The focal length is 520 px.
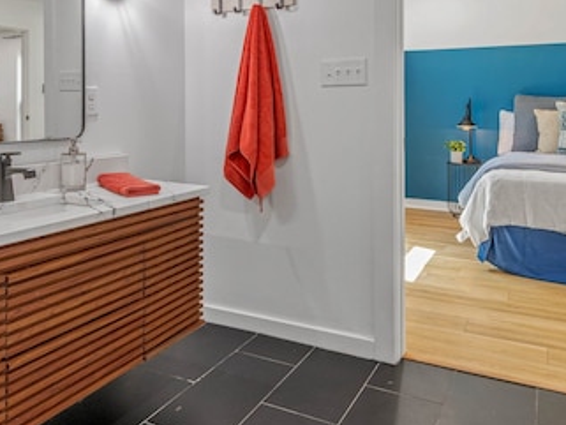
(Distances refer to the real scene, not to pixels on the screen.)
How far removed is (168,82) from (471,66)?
159 inches

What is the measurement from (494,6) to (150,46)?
4.30 meters

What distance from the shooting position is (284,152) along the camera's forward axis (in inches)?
98.1

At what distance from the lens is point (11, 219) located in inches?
60.4

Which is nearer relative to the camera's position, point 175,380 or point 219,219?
point 175,380

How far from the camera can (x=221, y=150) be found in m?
2.70

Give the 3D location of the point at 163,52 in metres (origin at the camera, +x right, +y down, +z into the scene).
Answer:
(-0.61, -0.82, 2.57)

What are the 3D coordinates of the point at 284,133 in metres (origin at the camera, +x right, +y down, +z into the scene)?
(0.01, -0.39, 2.49)

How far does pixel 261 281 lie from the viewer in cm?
269

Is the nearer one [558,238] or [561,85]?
[558,238]

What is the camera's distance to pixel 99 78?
225 cm

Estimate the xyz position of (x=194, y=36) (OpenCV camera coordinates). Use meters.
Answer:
(-0.47, -0.93, 2.67)

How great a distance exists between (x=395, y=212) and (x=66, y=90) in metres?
1.49

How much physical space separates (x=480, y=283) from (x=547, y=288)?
0.39 metres

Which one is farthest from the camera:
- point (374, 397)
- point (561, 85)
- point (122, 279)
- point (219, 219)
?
point (561, 85)

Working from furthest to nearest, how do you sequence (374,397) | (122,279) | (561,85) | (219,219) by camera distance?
(561,85) → (219,219) → (374,397) → (122,279)

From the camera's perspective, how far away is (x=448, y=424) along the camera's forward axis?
196 cm

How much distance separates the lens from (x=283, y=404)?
6.75ft

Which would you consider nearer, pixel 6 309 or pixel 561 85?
pixel 6 309

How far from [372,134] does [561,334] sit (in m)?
1.43

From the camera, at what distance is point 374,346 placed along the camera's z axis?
95.3 inches

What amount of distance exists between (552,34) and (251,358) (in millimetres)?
4675

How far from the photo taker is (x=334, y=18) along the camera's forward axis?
7.59 feet
